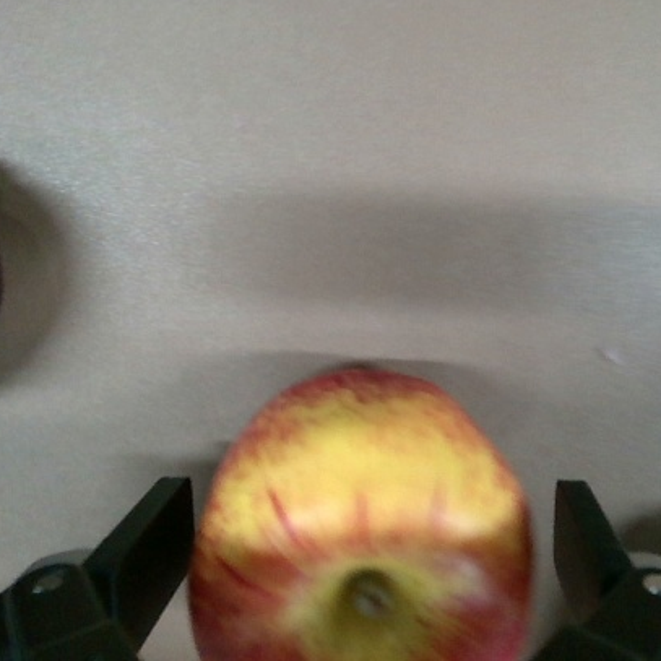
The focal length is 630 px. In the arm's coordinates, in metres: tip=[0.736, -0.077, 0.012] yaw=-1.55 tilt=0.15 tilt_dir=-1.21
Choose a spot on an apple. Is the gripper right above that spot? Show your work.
Apple: at (361, 523)
Spot straight below the gripper: (373, 516)
Error right in the image ≈ -0.006 m
Error up in the image ≈ 0.021 m
Image right, in the arm's axes = (cos(yaw), sin(yaw)) = (cos(-1.55), sin(-1.55)) = (0.021, -1.000)
Image up, in the arm's axes = (-sin(yaw), cos(yaw)) = (1.000, 0.021)
Move = error right × image right + error up × image up = -0.006 × (0.021, -1.000) + 0.021 × (1.000, 0.021) = (0.021, 0.006) m
Target = tip + move = (0.736, -0.077) + (0.021, 0.006) = (0.757, -0.071) m
Distance to move = √(0.021² + 0.006²) = 0.022 m
Lined up (within 0.02 m)? 0.022 ≥ 0.02, so no
